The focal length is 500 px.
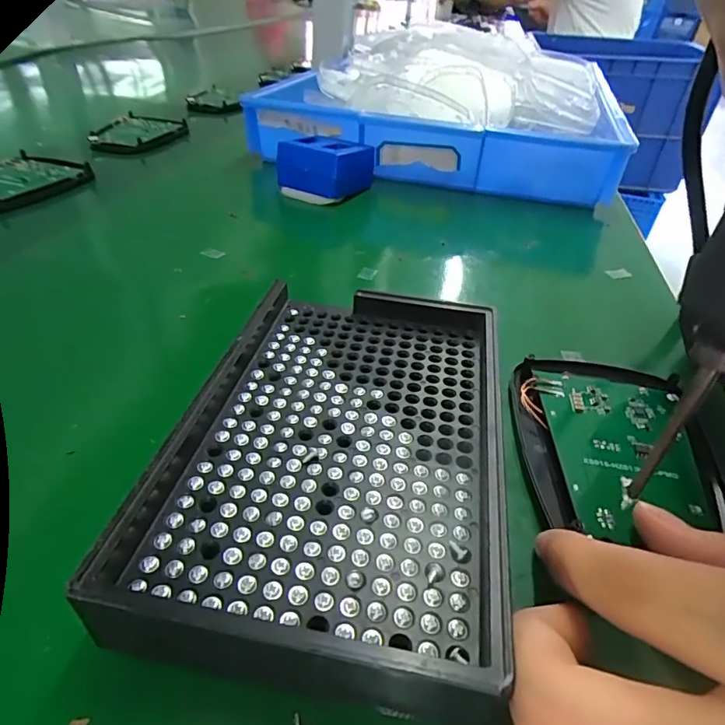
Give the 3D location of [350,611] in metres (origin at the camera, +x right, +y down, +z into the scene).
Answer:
(-0.003, 0.055, 0.110)

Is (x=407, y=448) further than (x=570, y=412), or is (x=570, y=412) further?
(x=570, y=412)

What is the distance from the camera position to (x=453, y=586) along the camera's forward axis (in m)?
0.115

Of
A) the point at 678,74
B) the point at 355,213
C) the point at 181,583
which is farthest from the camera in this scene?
the point at 678,74

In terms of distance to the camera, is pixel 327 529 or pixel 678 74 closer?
pixel 327 529

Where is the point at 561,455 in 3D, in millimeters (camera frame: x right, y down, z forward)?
(65, 30, 161)

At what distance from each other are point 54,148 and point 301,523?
0.902 m

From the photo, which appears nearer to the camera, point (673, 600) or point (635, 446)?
point (673, 600)

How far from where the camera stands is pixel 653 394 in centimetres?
18.5

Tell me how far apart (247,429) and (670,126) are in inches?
69.68

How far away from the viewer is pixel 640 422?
0.173 meters

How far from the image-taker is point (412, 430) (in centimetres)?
15.4

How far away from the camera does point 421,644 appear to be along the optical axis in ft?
0.343

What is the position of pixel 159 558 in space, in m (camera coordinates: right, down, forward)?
(-0.048, 0.047, 0.118)

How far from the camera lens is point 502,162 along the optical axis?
34.7cm

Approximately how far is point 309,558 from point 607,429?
0.112m

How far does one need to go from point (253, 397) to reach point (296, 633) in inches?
3.06

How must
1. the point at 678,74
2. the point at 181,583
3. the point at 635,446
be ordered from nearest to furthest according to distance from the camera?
1. the point at 181,583
2. the point at 635,446
3. the point at 678,74

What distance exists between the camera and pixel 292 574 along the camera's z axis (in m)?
0.116

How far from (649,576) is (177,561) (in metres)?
0.102

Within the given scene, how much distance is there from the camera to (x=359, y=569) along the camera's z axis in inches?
4.64

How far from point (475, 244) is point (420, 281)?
0.053 metres

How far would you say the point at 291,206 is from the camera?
1.156 feet
